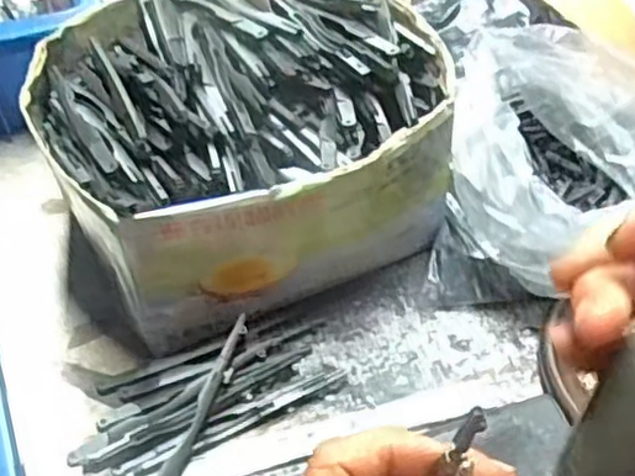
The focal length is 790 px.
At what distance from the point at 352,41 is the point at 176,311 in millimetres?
145

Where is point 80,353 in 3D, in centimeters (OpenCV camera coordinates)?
(-11.3, 5.5, 37.7)

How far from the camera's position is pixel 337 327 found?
387 millimetres

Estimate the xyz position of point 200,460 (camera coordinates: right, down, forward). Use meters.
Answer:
(-0.052, 0.099, 0.346)

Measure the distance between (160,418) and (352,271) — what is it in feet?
0.392

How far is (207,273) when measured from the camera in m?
0.348

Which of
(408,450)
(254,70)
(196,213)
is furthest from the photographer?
(254,70)

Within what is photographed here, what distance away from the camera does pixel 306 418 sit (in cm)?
35.8

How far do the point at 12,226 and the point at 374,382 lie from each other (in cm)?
21.2

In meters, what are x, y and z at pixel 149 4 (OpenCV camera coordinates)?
(-0.079, -0.110, 0.383)

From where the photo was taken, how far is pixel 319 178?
0.319 m

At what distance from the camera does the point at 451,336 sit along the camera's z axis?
38.3 cm

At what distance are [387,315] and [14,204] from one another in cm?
21.4

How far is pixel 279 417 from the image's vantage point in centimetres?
35.8

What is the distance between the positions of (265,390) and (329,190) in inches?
3.98

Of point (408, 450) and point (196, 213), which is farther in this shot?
point (196, 213)

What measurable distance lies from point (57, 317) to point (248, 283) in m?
0.102

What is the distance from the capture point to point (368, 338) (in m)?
0.383

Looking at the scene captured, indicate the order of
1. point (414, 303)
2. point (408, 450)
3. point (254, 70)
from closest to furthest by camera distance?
point (408, 450)
point (254, 70)
point (414, 303)

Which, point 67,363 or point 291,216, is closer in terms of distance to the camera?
point 291,216

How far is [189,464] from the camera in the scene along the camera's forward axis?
33.9 centimetres

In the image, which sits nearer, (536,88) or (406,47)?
(406,47)

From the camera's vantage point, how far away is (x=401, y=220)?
386 millimetres
